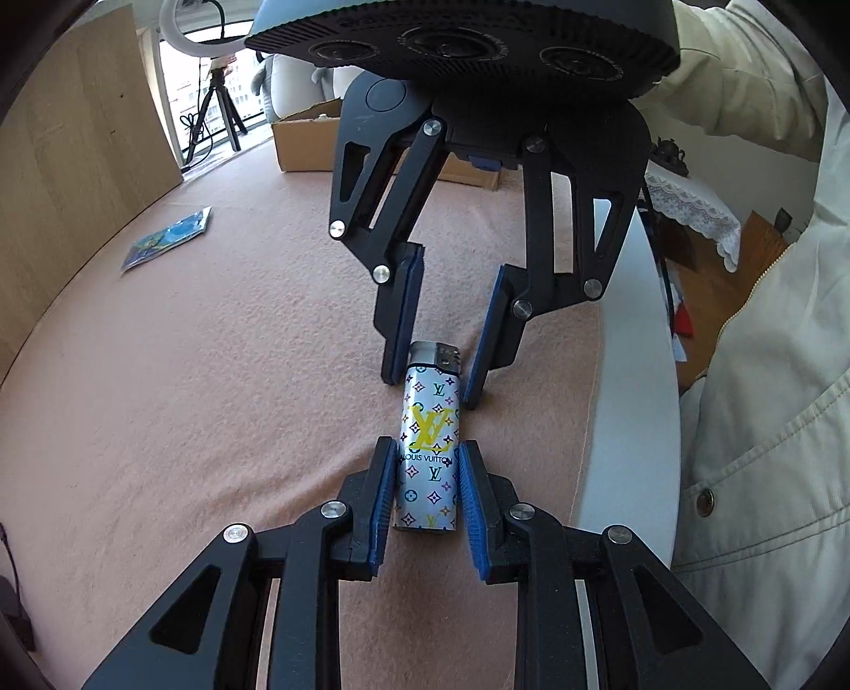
- What is the depth value of the pink blanket at pixel column 186, row 397 (cm)? No need to be exact. Answer "not visible" if you can't see it.
= 15
- Where in the image can you see a patterned lighter? Answer "not visible" if you can't see it.
= column 429, row 451
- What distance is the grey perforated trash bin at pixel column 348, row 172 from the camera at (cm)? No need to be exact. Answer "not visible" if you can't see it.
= not visible
